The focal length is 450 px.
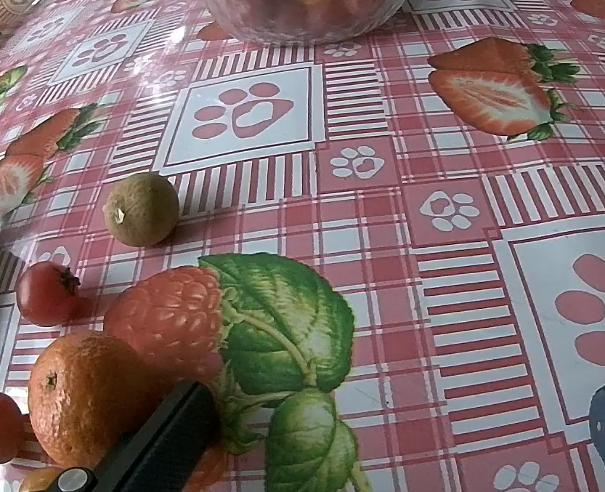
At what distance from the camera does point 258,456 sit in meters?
0.110

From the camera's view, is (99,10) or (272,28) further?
(99,10)

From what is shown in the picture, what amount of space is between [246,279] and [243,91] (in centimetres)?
11.3

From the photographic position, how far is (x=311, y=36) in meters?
0.222

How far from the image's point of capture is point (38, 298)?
0.136m

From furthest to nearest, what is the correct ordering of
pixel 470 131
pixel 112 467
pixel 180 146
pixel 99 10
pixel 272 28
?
pixel 99 10, pixel 272 28, pixel 180 146, pixel 470 131, pixel 112 467

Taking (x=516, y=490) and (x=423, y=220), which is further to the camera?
(x=423, y=220)

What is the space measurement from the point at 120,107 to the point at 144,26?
0.123 m

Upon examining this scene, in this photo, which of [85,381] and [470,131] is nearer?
[85,381]

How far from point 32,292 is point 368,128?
0.474ft

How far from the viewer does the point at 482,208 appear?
5.74 inches

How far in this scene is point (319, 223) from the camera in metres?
0.154

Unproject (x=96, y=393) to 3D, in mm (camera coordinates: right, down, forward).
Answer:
(-51, 34, 96)

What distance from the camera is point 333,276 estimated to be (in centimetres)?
14.0

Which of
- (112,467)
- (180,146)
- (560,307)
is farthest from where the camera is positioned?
(180,146)

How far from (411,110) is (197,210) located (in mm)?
99

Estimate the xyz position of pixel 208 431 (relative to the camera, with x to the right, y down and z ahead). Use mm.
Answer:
(-26, 47, 109)

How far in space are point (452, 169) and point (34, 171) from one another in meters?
0.213

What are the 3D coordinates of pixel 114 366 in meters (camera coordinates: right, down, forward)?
(-0.049, 0.029, 0.104)

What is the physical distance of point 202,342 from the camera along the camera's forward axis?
13.4cm

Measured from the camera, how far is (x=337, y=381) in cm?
11.9

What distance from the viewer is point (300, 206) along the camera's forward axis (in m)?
0.160
